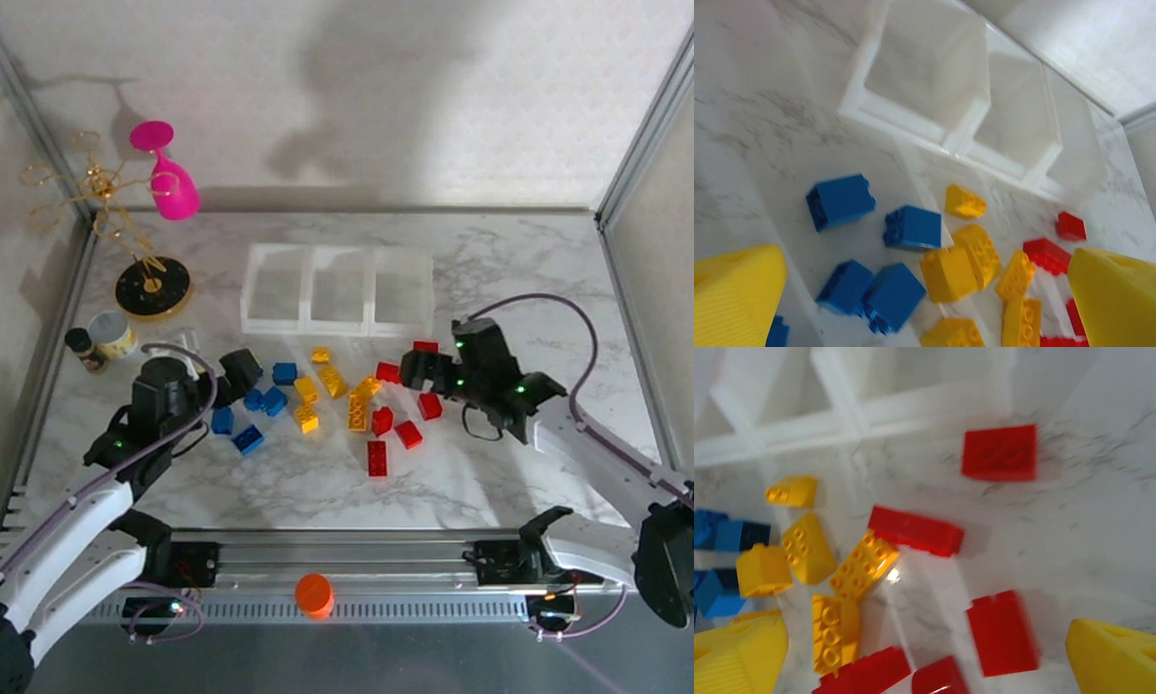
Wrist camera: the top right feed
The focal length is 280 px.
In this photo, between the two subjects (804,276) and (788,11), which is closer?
(804,276)

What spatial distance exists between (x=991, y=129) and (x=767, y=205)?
30.0cm

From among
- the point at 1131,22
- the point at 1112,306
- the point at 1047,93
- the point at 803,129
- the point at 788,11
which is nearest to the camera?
the point at 1112,306

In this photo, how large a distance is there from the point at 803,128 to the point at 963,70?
7.49 inches

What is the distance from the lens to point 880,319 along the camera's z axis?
19.8 cm

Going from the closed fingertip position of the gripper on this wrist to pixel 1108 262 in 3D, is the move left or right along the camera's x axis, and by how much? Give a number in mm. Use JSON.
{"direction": "right", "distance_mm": 51}

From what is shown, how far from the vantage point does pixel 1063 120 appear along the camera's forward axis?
0.467m

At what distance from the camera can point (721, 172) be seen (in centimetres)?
19.8

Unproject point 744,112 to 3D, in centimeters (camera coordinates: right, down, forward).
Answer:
(-14.3, -4.7, 22.2)

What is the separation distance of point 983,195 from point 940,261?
5.15 inches

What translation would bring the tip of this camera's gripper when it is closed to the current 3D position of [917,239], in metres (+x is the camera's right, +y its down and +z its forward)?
(-0.006, 0.026, 0.138)

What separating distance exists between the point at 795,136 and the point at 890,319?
0.538 feet

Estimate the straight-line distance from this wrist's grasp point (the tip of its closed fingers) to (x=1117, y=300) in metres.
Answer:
0.054

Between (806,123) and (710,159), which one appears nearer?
(710,159)

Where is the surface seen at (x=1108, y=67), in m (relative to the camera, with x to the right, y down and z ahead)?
(0.427, -0.242, 0.646)

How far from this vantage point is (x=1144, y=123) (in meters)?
0.772

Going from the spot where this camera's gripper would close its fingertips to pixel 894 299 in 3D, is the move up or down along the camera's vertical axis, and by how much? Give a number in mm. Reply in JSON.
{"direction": "down", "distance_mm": 62}

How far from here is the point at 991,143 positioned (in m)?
0.390

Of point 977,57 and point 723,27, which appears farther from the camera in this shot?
point 977,57

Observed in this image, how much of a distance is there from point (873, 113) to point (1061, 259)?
276 millimetres

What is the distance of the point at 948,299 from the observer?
238 mm

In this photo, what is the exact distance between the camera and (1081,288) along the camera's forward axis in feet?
0.291

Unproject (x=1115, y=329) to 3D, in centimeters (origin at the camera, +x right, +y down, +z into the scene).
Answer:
(5.0, 4.1, 7.3)

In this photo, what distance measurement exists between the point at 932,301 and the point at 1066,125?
36.6 cm

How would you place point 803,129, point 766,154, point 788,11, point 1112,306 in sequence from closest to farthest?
1. point 1112,306
2. point 766,154
3. point 803,129
4. point 788,11

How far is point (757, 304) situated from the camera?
0.268 ft

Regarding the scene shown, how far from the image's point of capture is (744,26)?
0.815 ft
